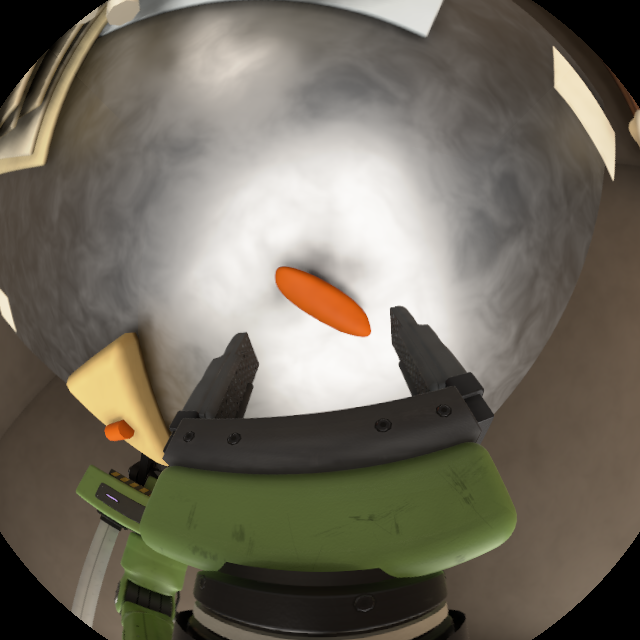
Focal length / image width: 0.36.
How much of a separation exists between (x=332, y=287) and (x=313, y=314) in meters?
0.027

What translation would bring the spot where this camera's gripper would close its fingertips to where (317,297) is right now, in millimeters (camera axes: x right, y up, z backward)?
(-2, 29, -26)

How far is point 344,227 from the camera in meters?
0.174

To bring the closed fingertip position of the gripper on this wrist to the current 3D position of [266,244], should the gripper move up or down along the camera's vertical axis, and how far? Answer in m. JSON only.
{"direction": "up", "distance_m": 0.074}

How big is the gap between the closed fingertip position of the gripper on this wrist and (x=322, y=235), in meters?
0.084

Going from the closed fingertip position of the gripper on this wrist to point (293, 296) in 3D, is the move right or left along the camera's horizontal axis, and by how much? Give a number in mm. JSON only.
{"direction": "left", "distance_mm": 21}

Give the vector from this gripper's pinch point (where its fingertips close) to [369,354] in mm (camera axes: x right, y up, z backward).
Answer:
(50, -23, -74)

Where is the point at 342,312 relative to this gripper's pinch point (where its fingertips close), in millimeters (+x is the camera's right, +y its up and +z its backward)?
(18, 18, -32)

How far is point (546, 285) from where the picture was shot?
0.190 metres

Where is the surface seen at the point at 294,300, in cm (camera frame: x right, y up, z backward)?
(-2.0, 1.6, -18.4)

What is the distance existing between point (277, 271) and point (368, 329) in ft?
0.297

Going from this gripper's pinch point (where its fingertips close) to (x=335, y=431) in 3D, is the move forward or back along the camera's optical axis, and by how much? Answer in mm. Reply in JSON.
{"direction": "back", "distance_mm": 96}

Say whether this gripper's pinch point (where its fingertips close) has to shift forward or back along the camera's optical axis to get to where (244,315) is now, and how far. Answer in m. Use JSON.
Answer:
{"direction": "forward", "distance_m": 0.055}

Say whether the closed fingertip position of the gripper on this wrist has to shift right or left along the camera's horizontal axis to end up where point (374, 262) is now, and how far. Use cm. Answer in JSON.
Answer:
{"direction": "right", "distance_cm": 4.6}

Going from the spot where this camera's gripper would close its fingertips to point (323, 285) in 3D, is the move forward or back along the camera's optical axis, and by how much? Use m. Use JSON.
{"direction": "forward", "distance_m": 0.026}

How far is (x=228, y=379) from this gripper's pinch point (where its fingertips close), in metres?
0.067

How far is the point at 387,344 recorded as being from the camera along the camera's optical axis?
0.222 meters

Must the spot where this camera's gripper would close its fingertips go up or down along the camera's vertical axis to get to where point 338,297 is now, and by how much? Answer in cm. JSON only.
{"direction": "up", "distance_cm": 3.0}

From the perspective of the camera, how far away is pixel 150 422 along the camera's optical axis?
0.235 metres
